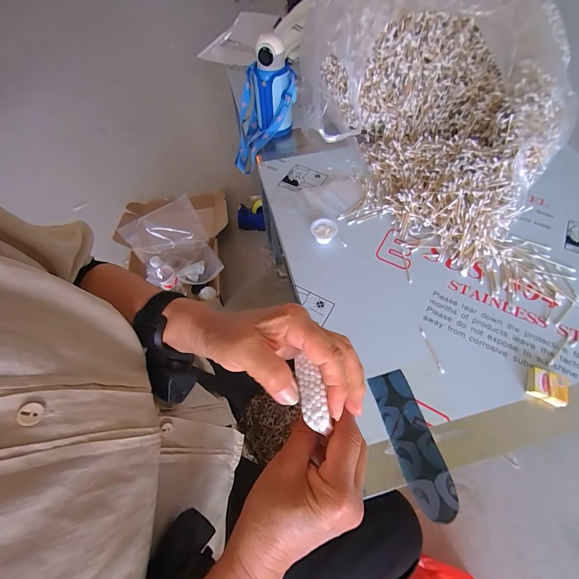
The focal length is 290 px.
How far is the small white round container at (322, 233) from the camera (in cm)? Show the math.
Endpoints: (310, 229), (338, 229)
True size ≈ 5.8 cm
Size in the image = 338 - 310 = 28 px
Distance from the camera = focal length * true size / size in the image = 290 * 5.8 / 28 = 60.1 cm
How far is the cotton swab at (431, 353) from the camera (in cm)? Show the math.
Endpoints: (419, 327), (443, 374)
True size ≈ 8.8 cm
Size in the image = sqrt((443 - 419)^2 + (374 - 327)^2) = 53 px
Distance from the camera = focal length * true size / size in the image = 290 * 8.8 / 53 = 48.2 cm
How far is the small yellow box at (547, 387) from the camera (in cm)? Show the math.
Endpoints: (526, 379), (569, 395)
True size ≈ 6.9 cm
Size in the image = sqrt((569 - 526)^2 + (395 - 379)^2) = 46 px
Distance from the camera = focal length * true size / size in the image = 290 * 6.9 / 46 = 43.5 cm
